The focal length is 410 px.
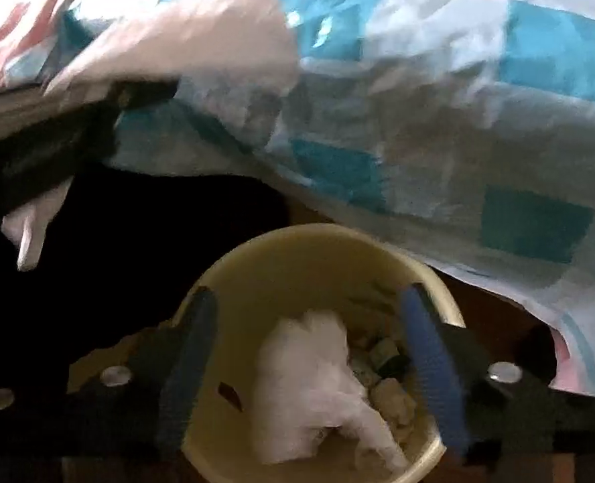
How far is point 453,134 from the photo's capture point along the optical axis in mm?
161

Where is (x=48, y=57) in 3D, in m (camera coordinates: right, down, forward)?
(-0.193, -0.134, 0.251)

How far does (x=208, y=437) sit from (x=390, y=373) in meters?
0.239

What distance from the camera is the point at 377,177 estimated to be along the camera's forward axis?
21.6 cm

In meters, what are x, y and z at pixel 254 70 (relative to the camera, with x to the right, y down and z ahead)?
(-0.015, -0.058, 0.132)

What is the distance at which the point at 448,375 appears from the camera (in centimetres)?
8.2

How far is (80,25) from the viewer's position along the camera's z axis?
0.250 metres

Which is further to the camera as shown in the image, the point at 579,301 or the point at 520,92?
the point at 579,301

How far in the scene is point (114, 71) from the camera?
0.380 feet

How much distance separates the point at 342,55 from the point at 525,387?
0.143 m

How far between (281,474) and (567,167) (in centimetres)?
33.5

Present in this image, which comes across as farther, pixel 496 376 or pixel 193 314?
pixel 193 314

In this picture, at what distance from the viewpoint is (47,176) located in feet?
0.268

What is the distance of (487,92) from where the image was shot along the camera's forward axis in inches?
5.41

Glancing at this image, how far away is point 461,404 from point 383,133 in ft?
0.457

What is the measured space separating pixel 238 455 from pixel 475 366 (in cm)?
29.4

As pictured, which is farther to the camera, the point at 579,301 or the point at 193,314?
the point at 579,301

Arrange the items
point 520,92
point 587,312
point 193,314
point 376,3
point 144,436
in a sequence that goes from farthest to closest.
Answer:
point 587,312 > point 376,3 > point 520,92 > point 193,314 > point 144,436

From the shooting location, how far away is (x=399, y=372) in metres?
0.452

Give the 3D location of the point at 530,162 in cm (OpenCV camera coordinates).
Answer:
(9.7, -3.1, 15.0)

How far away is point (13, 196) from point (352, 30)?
0.143 metres

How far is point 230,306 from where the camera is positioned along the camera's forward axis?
1.145ft

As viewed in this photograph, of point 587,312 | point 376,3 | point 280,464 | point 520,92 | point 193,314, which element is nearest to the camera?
point 193,314
